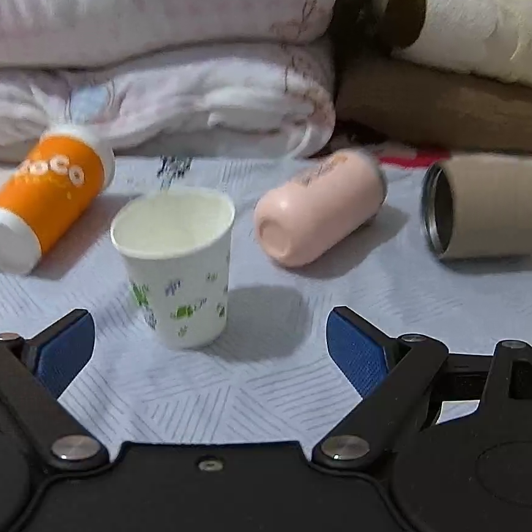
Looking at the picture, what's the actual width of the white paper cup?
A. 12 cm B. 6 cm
B
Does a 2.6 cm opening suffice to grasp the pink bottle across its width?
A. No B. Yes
A
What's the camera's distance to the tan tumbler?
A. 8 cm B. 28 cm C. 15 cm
B
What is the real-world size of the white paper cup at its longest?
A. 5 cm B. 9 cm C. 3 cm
B
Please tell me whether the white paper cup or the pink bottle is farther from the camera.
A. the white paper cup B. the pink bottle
B
